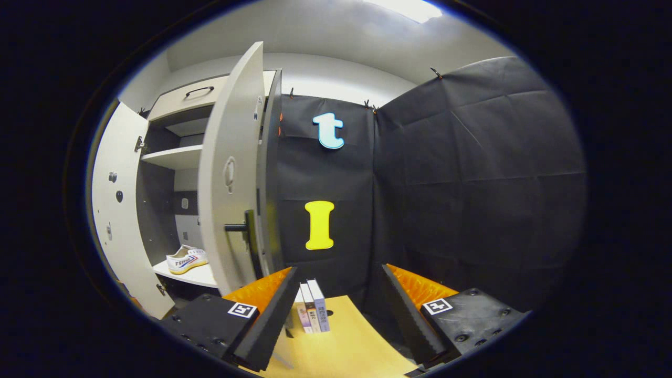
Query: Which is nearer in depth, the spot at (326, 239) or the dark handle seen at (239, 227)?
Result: The dark handle seen at (239, 227).
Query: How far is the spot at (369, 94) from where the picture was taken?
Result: 123.2 centimeters.
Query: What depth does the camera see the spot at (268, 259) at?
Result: 36.2 centimeters.
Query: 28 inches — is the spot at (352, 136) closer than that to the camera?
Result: No.
